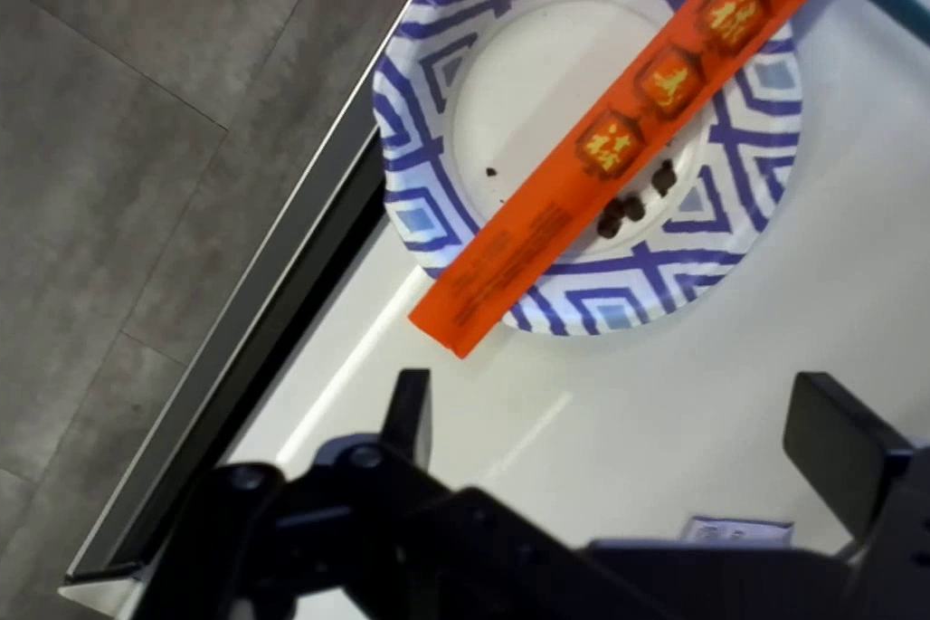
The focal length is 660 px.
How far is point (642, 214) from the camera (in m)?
0.278
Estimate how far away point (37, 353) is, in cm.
128.4
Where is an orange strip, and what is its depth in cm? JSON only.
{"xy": [717, 30], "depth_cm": 21.3}
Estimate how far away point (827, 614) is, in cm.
8.2
